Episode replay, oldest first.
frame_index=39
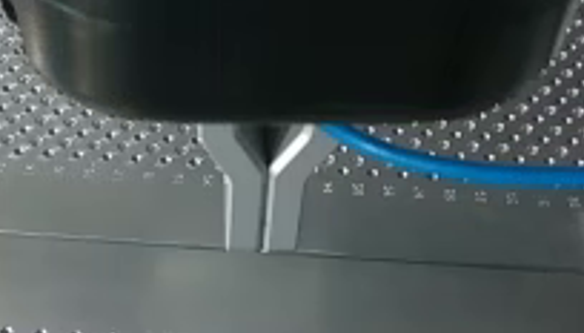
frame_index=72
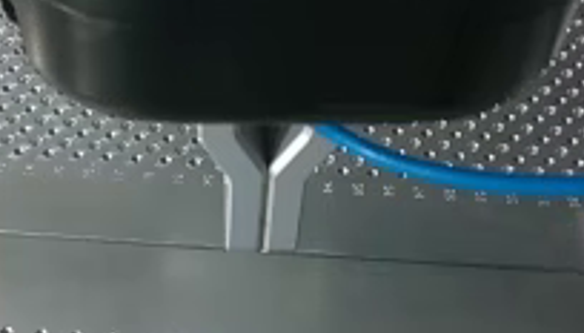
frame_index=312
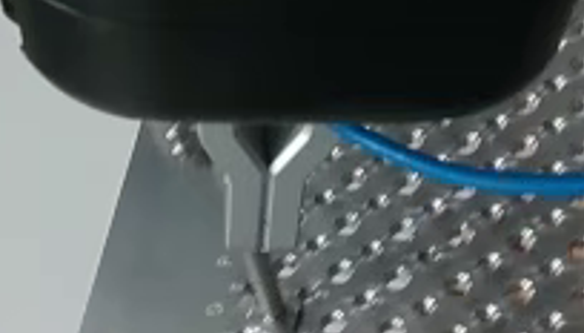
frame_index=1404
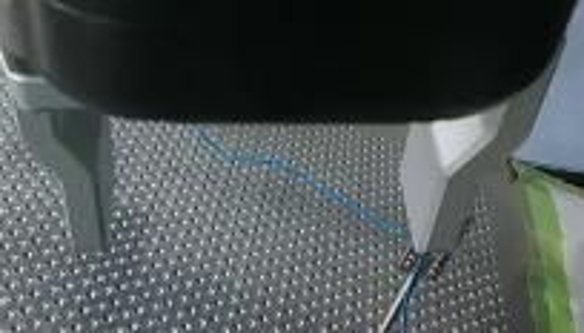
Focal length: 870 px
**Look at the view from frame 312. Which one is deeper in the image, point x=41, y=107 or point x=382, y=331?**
Point x=41, y=107.

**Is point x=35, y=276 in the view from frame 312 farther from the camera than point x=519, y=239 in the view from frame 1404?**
No.

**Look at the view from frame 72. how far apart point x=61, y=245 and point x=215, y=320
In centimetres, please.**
10.9 cm.

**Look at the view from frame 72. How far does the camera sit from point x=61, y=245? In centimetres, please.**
52.6 cm.

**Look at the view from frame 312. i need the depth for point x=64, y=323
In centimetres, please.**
32.6 cm.

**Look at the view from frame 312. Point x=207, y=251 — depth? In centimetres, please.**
32.7 cm.

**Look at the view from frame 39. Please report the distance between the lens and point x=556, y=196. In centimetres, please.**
59.6 cm.

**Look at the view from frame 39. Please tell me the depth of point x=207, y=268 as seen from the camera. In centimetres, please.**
52.7 cm.

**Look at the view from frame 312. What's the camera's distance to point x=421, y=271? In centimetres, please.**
31.3 cm.

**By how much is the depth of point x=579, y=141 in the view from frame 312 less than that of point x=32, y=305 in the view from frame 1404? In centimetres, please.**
30.6 cm.

